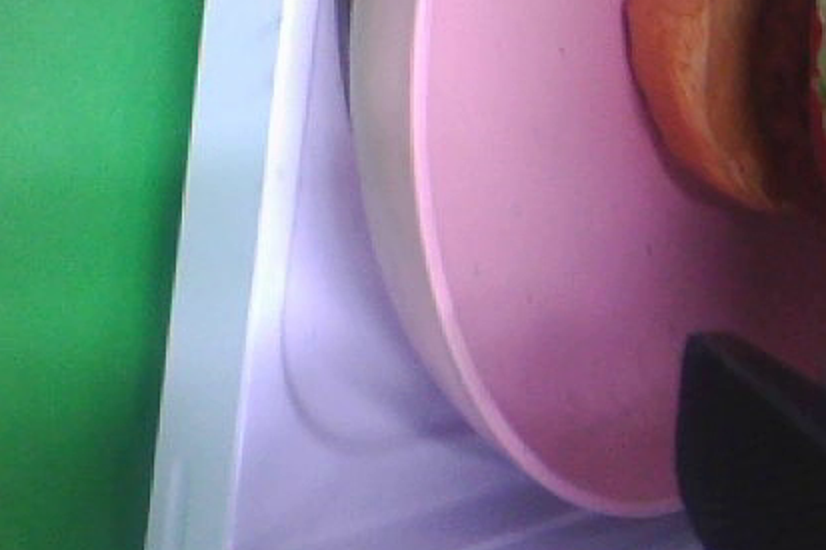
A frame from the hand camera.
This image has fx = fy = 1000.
[request] Considering only the image, should the pink plate near (551,263) be slid left or right to align with the gripper?
A) right
B) left
[reply] B)
[request] Would a person carrying the pink plate near (551,263) over to the burger have to move it toward the right or the left side of the photo?
A) left
B) right
[reply] B)
[request] Regarding the picture, is the pink plate near (551,263) down or up from the burger?
A) down
B) up
[reply] A)
